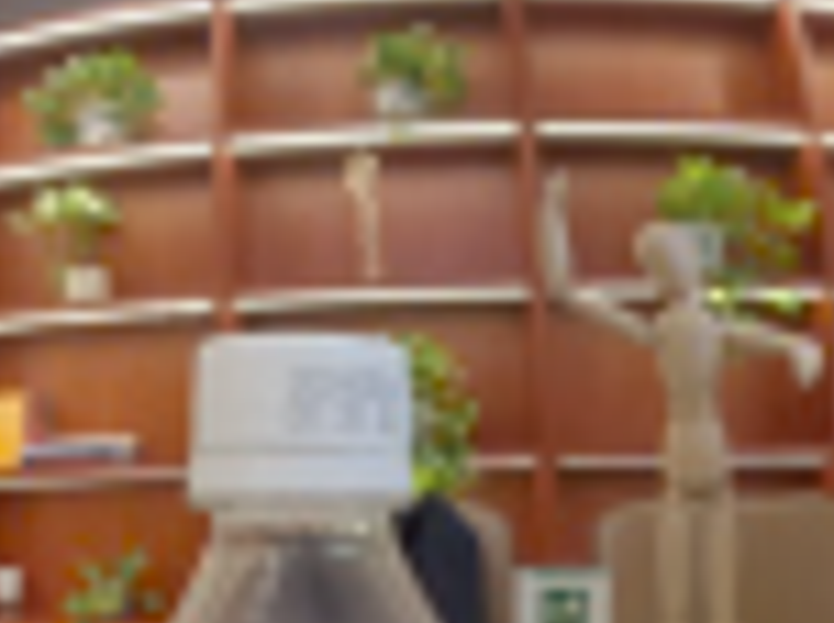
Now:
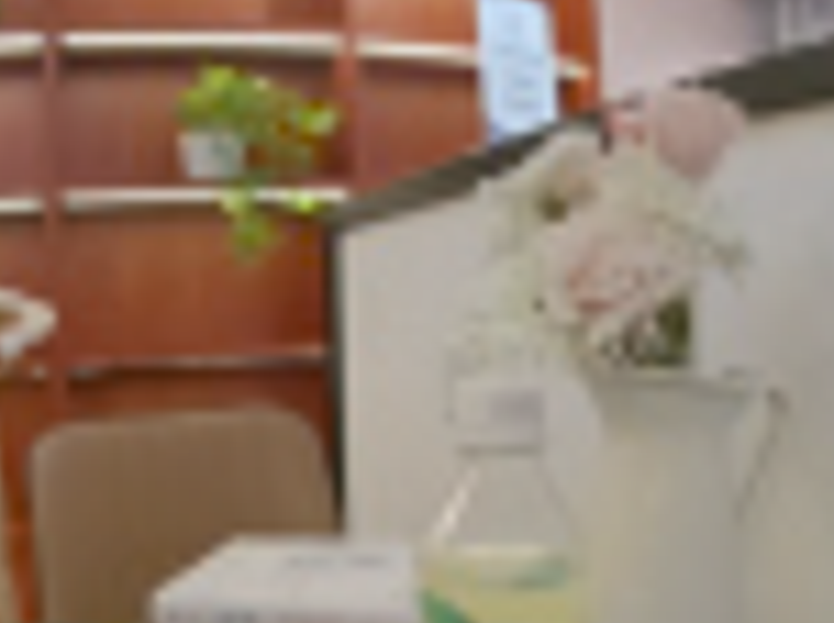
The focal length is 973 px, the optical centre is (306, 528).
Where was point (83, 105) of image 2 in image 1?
[560, 195]
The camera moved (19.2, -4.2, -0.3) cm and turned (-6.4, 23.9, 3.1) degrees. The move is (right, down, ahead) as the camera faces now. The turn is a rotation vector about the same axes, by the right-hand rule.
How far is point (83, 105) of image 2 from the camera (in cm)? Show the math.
In image 1: (560, 195)
Lens distortion: too large to triangulate
Estimated depth: about 235.9 cm
